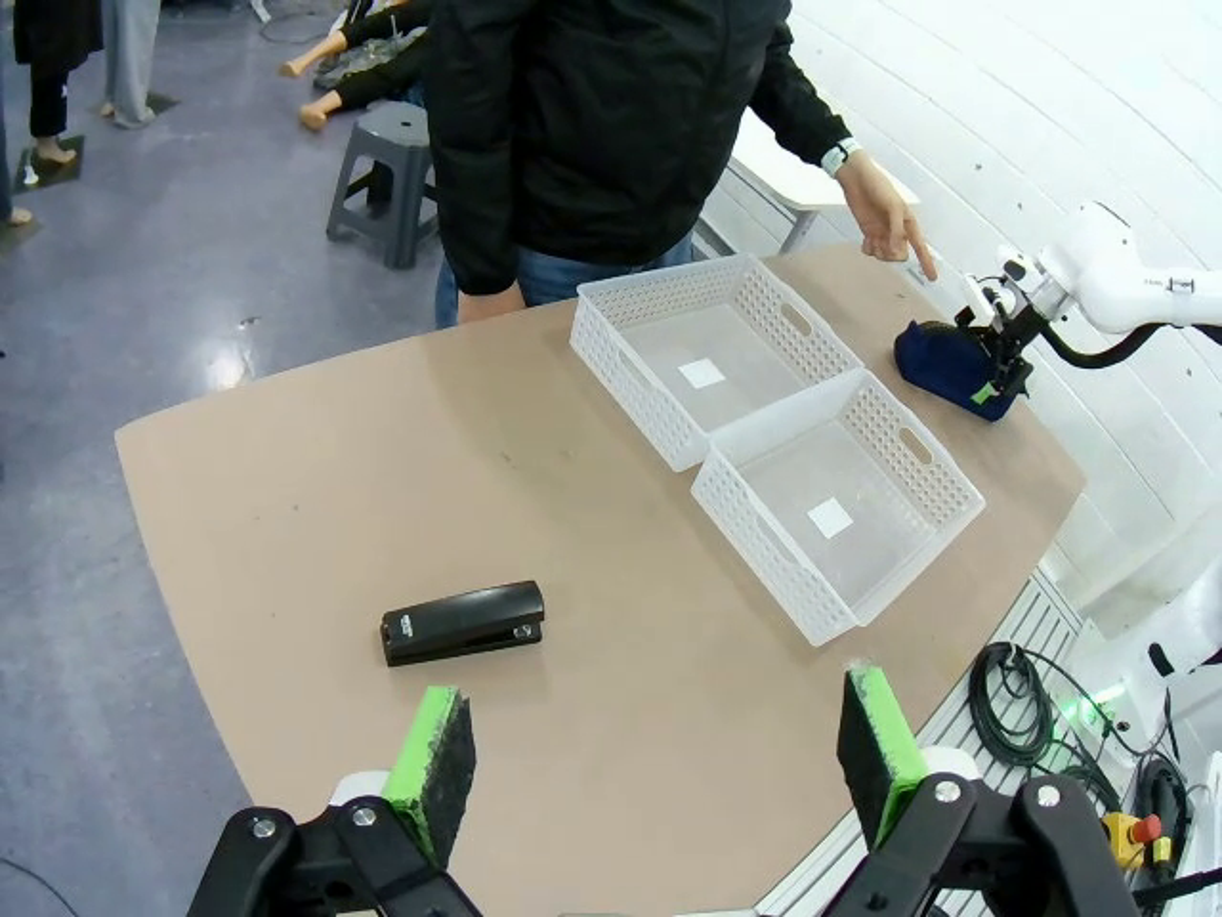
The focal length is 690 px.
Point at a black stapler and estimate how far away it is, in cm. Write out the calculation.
Pixel: (464, 621)
Endpoints: (381, 639), (544, 609)
Apparent size = √((544 − 381)² + (639 − 609)²) = 166 px
Actual size ≈ 11.7 cm
Depth = focal length × actual size ÷ apparent size = 690 × 11.7 ÷ 166 = 48.6 cm
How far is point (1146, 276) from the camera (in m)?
0.650
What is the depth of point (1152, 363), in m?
1.491
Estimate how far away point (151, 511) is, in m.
0.459
